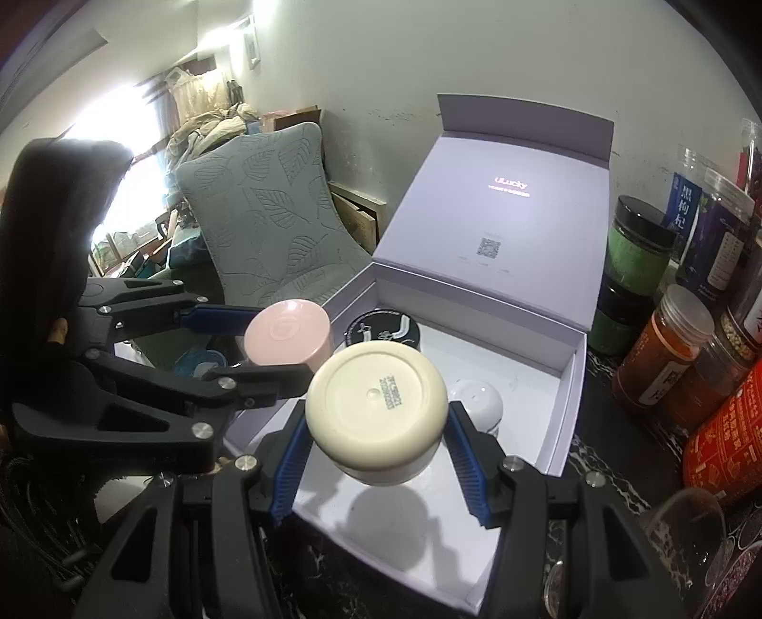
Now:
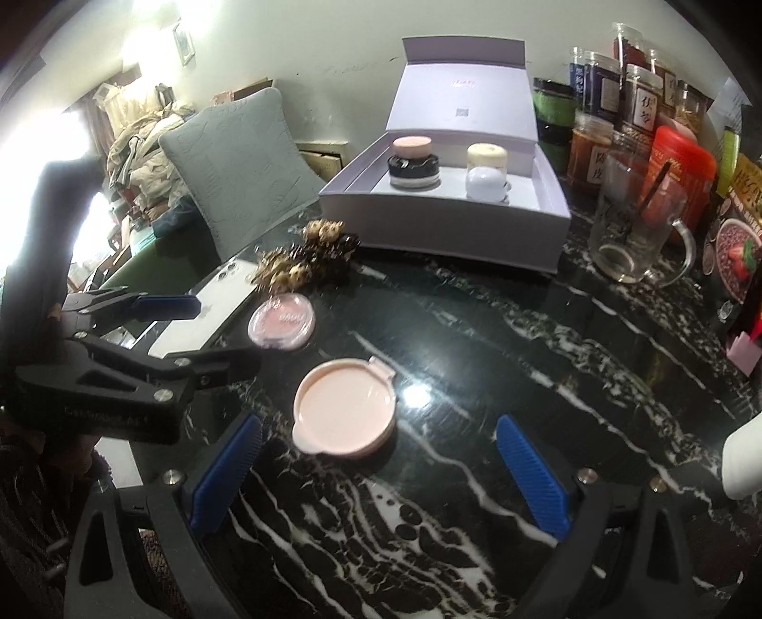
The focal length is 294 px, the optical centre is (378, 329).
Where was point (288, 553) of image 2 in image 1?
out of view
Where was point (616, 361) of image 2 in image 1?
out of view
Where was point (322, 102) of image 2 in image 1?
[364, 149]
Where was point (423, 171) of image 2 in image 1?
hidden
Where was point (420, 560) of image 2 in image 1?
out of view
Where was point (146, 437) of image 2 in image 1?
on the gripper
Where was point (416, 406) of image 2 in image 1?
out of view
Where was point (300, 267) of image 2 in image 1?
hidden
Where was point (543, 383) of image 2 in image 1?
out of view
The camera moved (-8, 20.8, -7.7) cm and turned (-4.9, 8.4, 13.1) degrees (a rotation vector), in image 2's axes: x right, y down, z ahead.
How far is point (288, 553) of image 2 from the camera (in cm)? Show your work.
Same point in image 1: out of view, so can't triangulate
Depth ≈ 12.6 cm
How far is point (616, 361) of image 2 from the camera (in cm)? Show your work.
Same point in image 1: out of view, so can't triangulate
Depth ≈ 16.7 cm
